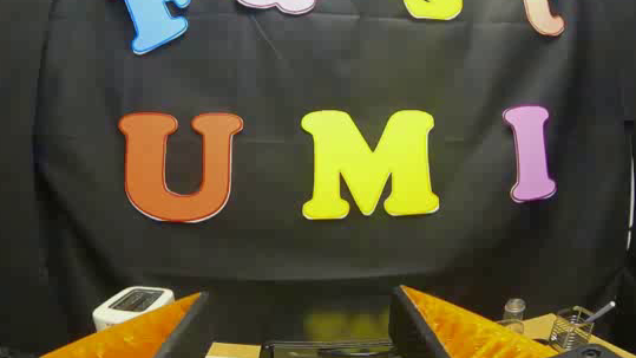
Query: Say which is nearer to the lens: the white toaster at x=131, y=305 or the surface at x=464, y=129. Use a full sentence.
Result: Of the white toaster at x=131, y=305 and the surface at x=464, y=129, the lower depth value goes to the white toaster at x=131, y=305.
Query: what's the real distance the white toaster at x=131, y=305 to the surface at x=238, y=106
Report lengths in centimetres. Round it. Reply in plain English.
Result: Straight-line distance, the white toaster at x=131, y=305 to the surface at x=238, y=106: 57 centimeters.
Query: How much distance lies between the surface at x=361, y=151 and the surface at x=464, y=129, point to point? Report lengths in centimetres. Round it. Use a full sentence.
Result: Going straight from the surface at x=361, y=151 to the surface at x=464, y=129 covers 27 centimeters.
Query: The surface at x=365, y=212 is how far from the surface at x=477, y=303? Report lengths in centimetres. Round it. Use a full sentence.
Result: Between the surface at x=477, y=303 and the surface at x=365, y=212, the distance is 42 centimeters.
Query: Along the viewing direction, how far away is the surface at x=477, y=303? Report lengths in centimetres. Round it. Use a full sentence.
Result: The surface at x=477, y=303 lies at roughly 88 centimeters from the camera.
